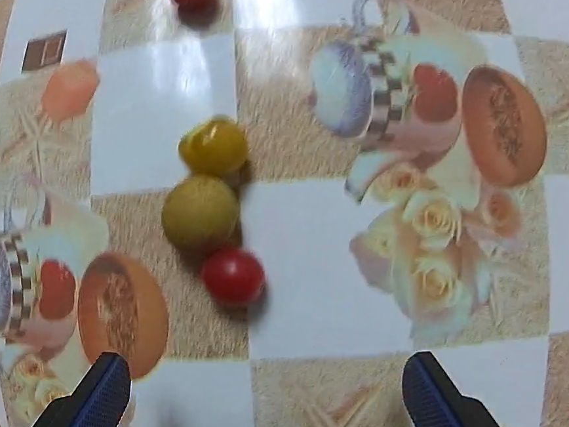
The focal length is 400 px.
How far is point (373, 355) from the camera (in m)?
0.144
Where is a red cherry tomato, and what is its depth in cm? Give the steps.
Pixel: (233, 275)
Edge pixels: (215, 251), (252, 302)
Apparent size = √((252 - 215)² + (302 - 251)²) = 63 px
Real size ≈ 2.1 cm
Depth = focal length · real size / apparent size = 400 · 2.1 / 63 = 13.3 cm
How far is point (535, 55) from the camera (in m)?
0.135
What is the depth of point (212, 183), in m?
0.131
